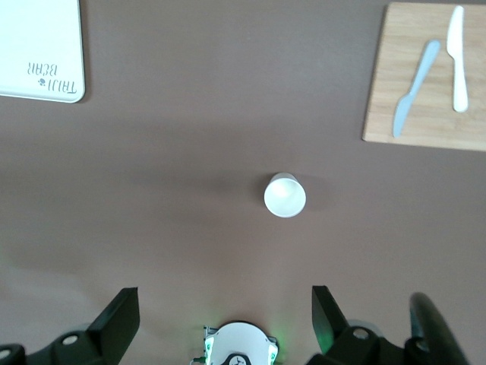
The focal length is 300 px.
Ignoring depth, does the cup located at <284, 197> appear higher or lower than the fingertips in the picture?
higher

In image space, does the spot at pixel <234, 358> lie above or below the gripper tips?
below

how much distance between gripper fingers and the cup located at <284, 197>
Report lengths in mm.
393 mm

